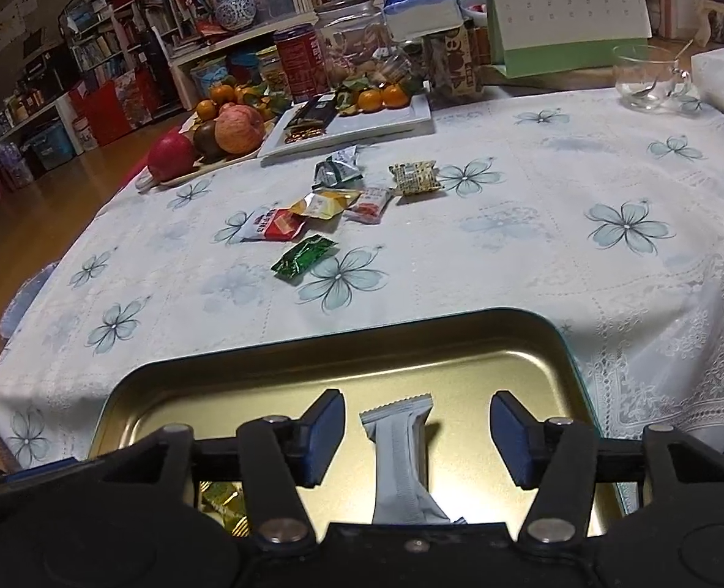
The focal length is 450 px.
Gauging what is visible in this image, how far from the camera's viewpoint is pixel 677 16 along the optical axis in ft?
5.772

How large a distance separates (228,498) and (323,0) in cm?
298.3

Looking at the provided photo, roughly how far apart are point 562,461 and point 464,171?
0.452m

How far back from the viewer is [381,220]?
0.447 metres

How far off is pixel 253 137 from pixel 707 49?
7.988 ft

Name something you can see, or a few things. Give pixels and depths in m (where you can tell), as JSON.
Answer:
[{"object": "glass cup", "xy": [650, 79]}, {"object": "pale grey packet", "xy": [402, 455], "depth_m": 0.223}]

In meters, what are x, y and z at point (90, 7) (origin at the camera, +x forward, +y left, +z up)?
(2.366, 2.037, 2.006)

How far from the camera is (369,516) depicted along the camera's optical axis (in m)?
0.227

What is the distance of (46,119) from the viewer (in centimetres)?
271.9

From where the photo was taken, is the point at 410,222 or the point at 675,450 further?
the point at 410,222

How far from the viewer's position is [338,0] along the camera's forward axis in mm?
736

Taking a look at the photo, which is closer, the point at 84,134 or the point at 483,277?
the point at 483,277

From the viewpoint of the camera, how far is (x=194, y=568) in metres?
0.048

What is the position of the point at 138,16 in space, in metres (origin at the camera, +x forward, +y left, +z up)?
(2.444, 1.611, 1.868)

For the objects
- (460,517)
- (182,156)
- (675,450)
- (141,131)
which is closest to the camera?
(675,450)

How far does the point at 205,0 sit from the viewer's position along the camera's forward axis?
8.040 ft

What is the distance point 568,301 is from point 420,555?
0.951ft

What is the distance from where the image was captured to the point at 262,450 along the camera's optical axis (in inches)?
3.29
